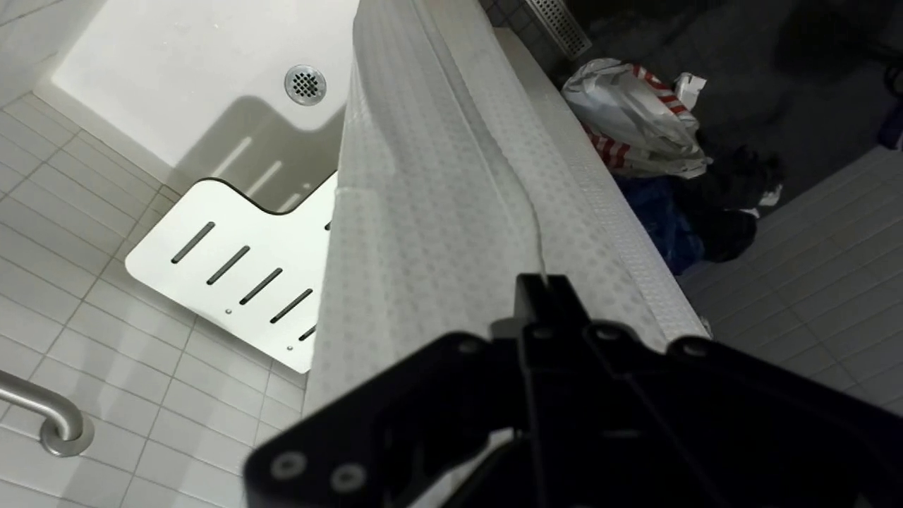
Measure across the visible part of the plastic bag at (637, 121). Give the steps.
Physical span ~ 38.9 cm
Edges: (600, 59), (670, 174)
Span in pixels = sqrt((670 - 600)**2 + (174 - 59)**2) = 135 px
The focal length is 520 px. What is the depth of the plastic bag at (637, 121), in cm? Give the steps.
Distance from the camera = focal length * physical span / span in pixels = 520 * 38.9 / 135 = 149.8 cm
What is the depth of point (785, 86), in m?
1.622
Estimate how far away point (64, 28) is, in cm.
115.6
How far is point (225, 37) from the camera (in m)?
1.381
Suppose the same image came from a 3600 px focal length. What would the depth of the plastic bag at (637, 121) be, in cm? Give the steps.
Distance from the camera = focal length * physical span / span in pixels = 3600 * 38.9 / 135 = 1037.3 cm
